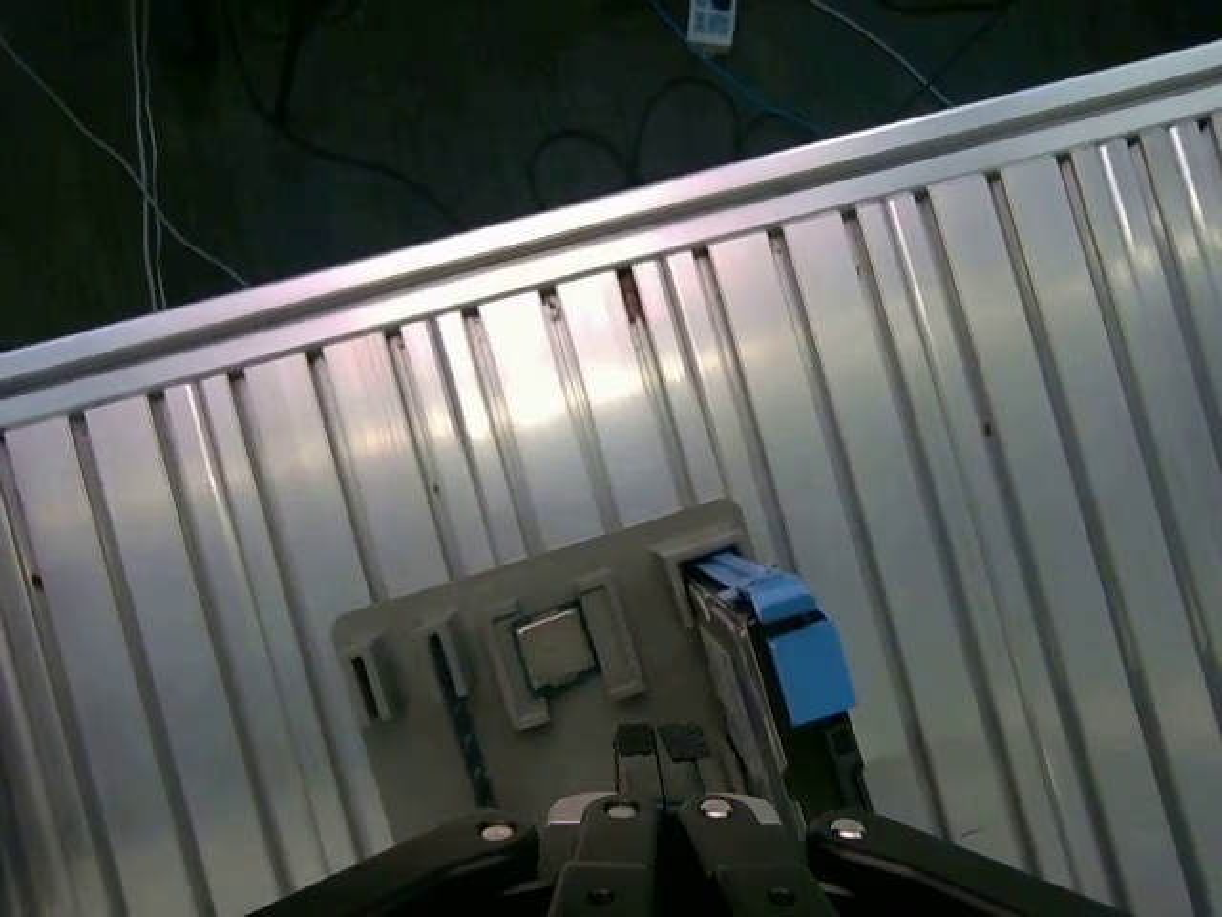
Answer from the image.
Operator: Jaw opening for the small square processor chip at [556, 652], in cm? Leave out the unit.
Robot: 3
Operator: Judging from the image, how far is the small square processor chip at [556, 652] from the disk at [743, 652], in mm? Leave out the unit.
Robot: 141
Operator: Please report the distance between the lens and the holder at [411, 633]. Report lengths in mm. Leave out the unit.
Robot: 362
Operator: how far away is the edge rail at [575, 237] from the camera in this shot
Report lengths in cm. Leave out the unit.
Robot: 38
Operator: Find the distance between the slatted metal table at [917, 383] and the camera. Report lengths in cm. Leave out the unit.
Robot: 39
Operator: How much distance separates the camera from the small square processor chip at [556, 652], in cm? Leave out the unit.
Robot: 36
